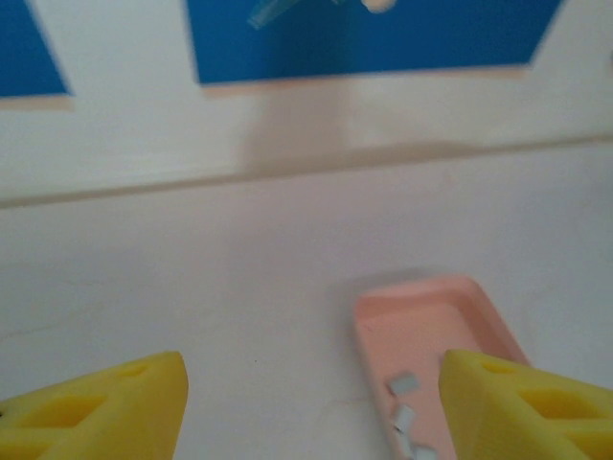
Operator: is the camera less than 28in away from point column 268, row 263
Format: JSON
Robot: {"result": true}
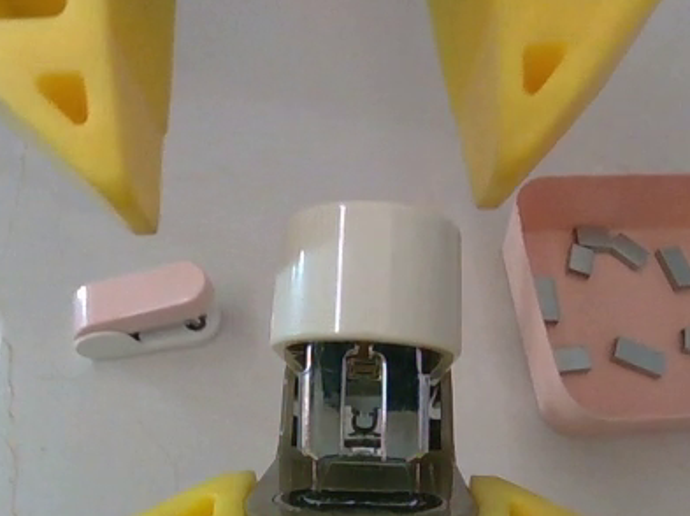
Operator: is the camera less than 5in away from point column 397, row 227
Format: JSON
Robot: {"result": true}
